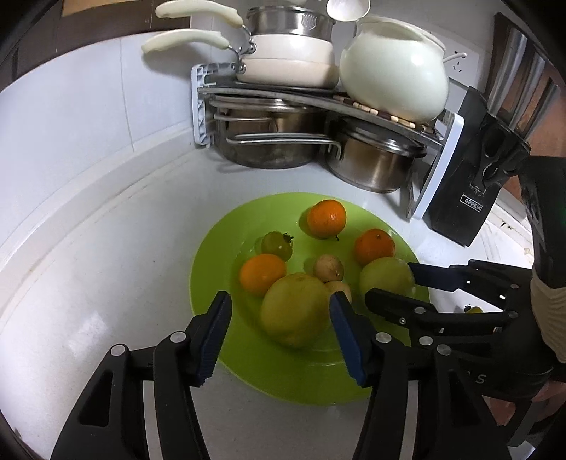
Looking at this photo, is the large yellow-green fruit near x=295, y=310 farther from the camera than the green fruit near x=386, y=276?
No
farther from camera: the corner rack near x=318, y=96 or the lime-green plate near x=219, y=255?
The corner rack is the farther one.
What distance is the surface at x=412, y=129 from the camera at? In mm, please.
Roughly 200 mm.
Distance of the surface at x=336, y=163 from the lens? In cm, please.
That's 32.2 cm.
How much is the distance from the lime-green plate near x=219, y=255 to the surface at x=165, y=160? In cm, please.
About 25.3 cm, straight-line.
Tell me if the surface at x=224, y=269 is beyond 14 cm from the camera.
Yes
